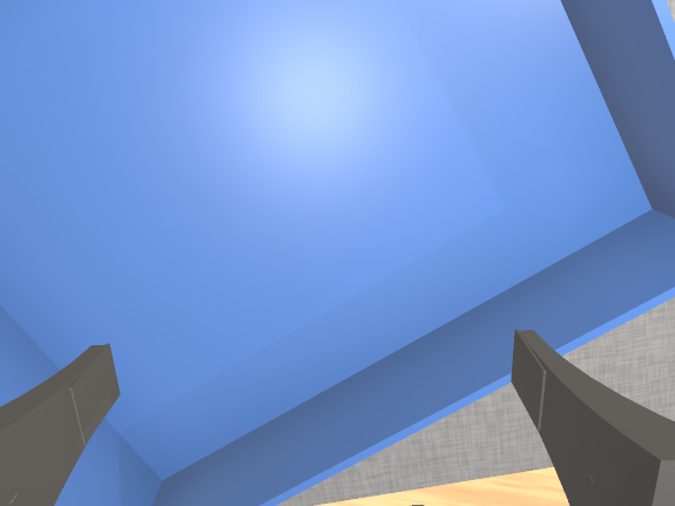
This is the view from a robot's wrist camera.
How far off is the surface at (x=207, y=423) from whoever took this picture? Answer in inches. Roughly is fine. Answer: It's about 12 in away.
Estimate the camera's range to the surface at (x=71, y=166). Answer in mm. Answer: Somewhere near 256 mm.
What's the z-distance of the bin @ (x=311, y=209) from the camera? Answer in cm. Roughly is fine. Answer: It's 26 cm away.
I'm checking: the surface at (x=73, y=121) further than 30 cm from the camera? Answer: no
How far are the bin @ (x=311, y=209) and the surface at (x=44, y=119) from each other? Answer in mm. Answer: Straight line: 132 mm.
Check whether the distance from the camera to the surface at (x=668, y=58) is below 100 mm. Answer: no
